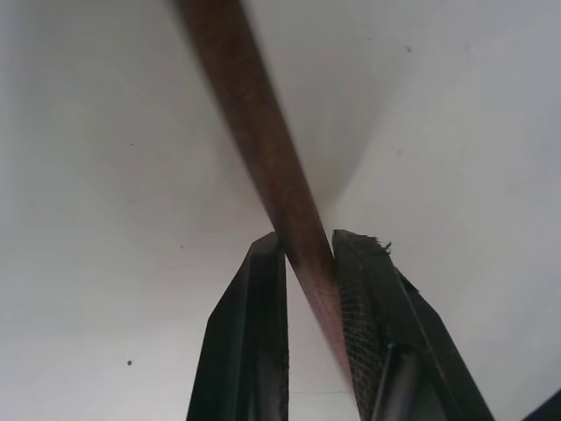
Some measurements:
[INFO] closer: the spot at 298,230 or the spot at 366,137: the spot at 298,230
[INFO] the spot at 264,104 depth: 7.3 centimeters
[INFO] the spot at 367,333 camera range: 7.0 centimeters
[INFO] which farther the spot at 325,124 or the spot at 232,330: the spot at 325,124
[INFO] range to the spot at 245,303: 6.9 centimeters
